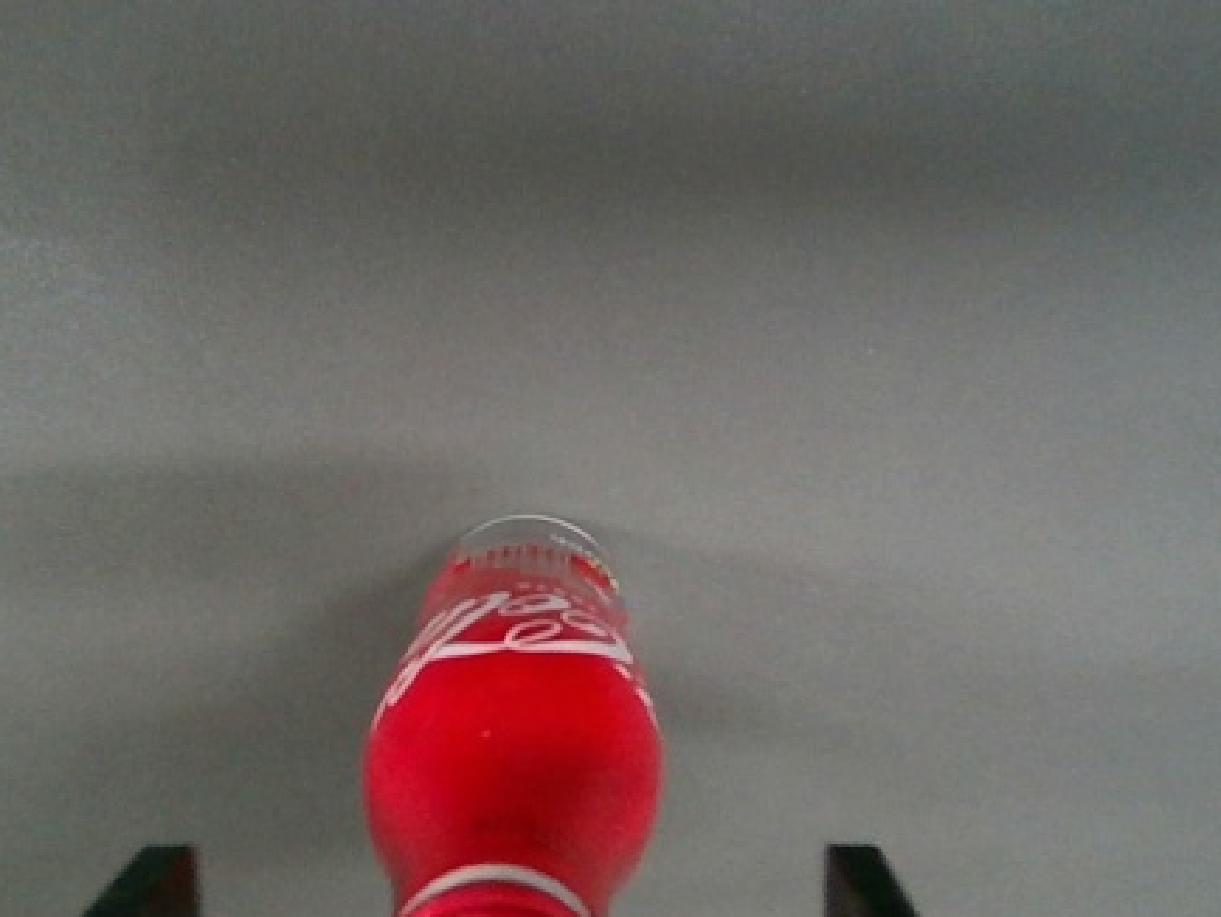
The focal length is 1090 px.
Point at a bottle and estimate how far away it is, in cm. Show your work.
Position in the image: (513, 746)
Opposite edges: (375, 839), (643, 846)
Size in the image = √((643 − 375)² + (846 − 839)²) = 268 px
Actual size ≈ 4.0 cm
Distance = focal length × actual size / size in the image = 1090 × 4.0 / 268 = 16.3 cm
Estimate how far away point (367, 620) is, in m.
0.290
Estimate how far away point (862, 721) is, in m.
0.301
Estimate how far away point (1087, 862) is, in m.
0.311
